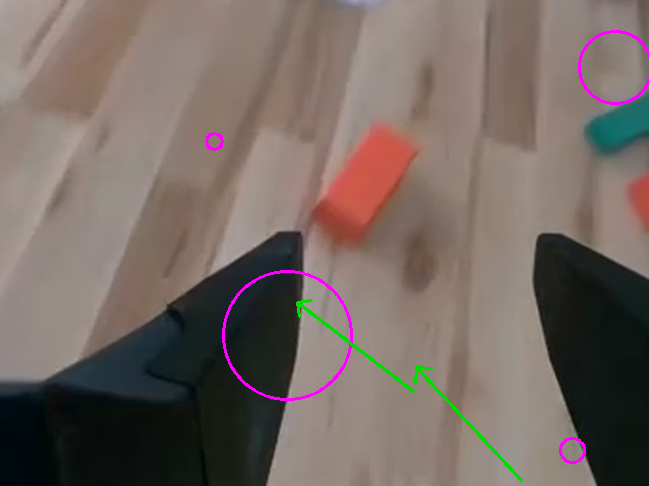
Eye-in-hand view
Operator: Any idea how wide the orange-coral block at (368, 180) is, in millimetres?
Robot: about 30 mm
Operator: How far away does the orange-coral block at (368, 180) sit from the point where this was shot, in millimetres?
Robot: about 334 mm
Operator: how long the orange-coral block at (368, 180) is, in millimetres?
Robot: about 69 mm
